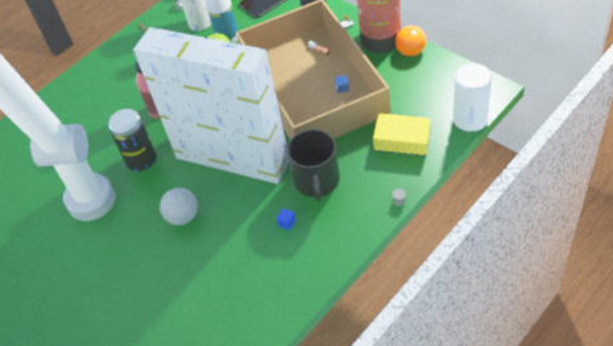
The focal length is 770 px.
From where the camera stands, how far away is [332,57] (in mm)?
1611

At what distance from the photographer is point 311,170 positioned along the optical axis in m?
1.34

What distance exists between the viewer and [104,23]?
280.0 centimetres

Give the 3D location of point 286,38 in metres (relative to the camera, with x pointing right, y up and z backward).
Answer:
(-0.043, 0.291, -1.653)

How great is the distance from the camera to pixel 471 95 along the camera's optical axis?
1369 millimetres

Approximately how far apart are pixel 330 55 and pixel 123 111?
45.6 centimetres

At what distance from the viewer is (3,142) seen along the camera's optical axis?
62.07 inches

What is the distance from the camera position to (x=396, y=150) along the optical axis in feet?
4.70

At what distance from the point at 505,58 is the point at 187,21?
0.84 m

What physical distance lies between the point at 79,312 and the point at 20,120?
353mm

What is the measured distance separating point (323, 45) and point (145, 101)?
0.40 metres

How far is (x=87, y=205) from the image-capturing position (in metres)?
1.41

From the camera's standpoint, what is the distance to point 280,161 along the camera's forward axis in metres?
1.41

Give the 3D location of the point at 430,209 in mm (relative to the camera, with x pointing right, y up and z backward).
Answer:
(345, -102, -2151)

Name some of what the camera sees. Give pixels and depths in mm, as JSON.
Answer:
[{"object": "can", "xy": [193, 0], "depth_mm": 1640}]
